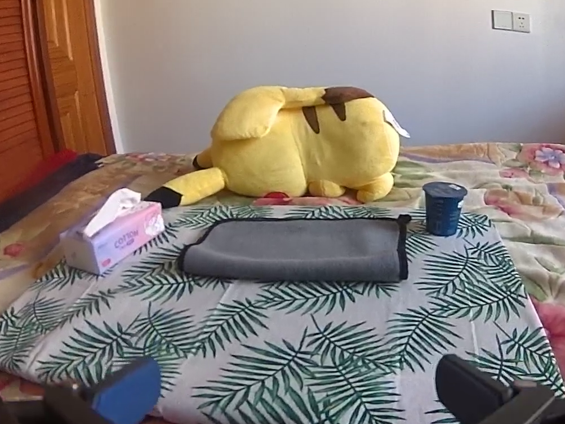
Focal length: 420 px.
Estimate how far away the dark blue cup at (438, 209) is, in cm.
61.8
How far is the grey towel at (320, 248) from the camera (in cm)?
55.0
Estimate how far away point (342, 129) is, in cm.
75.8
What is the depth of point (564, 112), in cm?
146.3
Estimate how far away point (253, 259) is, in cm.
52.0
